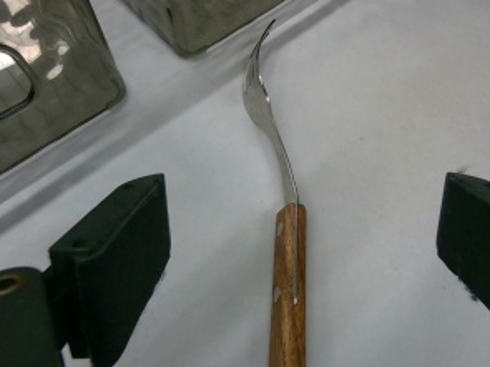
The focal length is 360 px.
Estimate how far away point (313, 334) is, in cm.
14.4
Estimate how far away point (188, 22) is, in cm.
17.9
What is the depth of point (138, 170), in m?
0.169
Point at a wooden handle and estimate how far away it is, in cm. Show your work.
Location: (284, 296)
Edge pixels: (273, 285), (304, 285)
Span in pixels = 304 - 273 = 31 px
Actual span ≈ 1.3 cm
Depth = focal length × actual span / span in pixels = 360 × 1.3 / 31 = 15.1 cm
